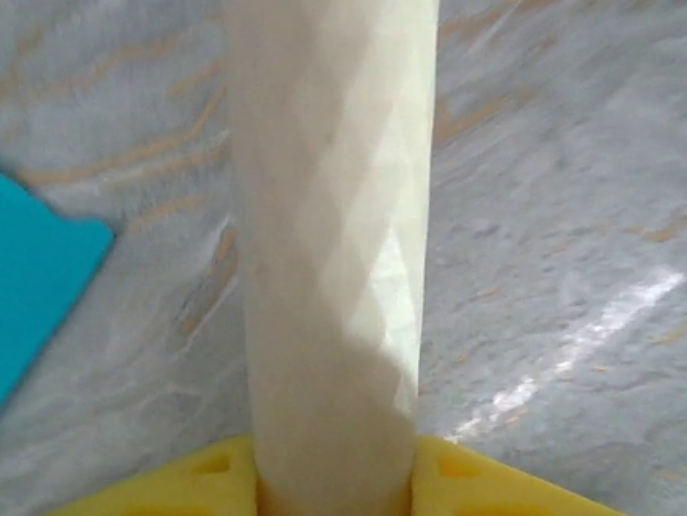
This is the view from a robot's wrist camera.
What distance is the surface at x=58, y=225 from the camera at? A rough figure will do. 114 mm
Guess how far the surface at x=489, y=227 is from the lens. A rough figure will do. 121 mm
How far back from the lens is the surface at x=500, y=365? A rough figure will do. 125 mm
